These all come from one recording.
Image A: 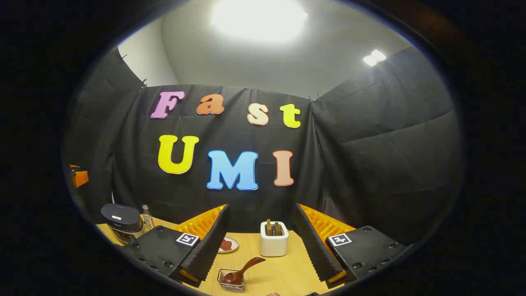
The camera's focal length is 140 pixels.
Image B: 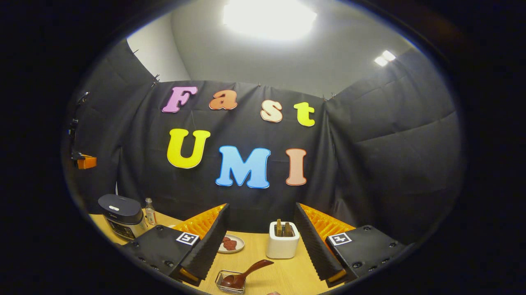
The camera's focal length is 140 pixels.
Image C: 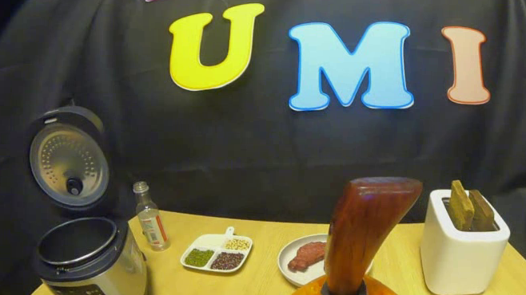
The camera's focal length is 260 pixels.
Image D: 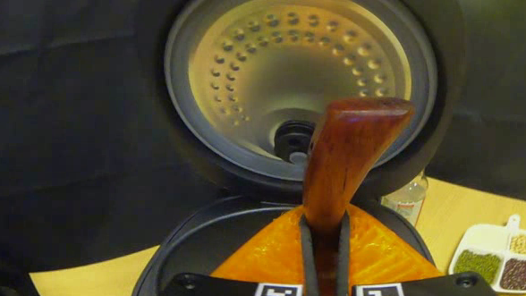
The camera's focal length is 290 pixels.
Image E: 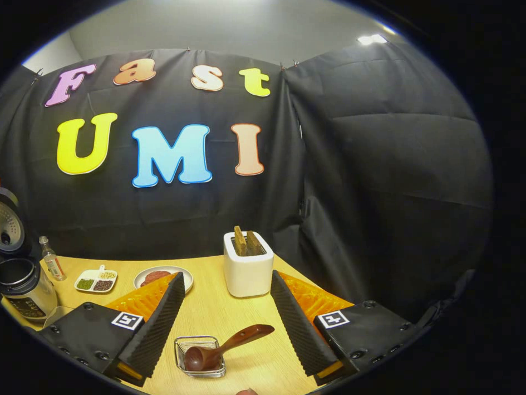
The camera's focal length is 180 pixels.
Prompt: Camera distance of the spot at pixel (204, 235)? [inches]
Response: 31.6

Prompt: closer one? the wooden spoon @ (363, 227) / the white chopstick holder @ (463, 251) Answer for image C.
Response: wooden spoon

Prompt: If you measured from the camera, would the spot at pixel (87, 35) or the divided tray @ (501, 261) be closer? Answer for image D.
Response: divided tray @ (501, 261)

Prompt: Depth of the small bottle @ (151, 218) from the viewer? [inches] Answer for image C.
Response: 23.4

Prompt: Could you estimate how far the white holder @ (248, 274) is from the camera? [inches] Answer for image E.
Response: 16.1

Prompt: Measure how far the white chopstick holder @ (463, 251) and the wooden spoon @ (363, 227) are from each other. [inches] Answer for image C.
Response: 12.5

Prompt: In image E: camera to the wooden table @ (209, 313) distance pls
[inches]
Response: 13.8

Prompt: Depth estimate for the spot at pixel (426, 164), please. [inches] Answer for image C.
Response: 25.9

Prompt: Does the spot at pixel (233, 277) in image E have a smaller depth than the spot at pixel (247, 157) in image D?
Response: no

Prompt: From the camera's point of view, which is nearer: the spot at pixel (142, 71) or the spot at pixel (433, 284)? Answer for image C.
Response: spot at pixel (433, 284)

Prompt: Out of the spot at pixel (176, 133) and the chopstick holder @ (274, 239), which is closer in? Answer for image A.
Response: chopstick holder @ (274, 239)

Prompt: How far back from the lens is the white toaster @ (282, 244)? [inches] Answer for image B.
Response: 14.1

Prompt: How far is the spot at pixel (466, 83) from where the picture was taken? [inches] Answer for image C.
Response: 23.0

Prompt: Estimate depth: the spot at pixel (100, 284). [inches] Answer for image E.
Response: 12.9

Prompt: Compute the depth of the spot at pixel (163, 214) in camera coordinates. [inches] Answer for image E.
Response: 27.3

